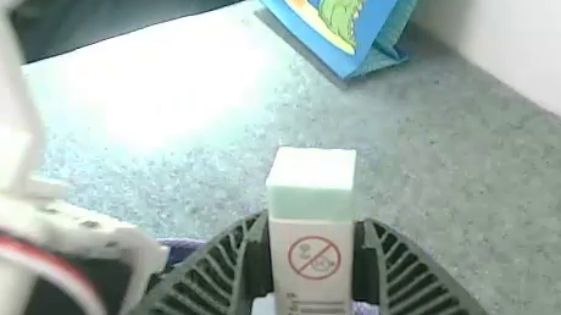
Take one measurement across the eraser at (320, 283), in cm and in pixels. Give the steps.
Physical size ~ 1.7 cm
Endpoints: (273, 283), (351, 283)
Size in pixels = 351 - 273 = 78 px
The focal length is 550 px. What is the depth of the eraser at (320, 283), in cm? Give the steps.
Distance = focal length * physical size / size in pixels = 550 * 1.7 / 78 = 12.0 cm
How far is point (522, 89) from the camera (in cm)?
54.6
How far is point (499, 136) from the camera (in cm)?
49.2
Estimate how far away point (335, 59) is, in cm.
55.4
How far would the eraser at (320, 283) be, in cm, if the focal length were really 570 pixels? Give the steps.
Distance = focal length * physical size / size in pixels = 570 * 1.7 / 78 = 12.4 cm
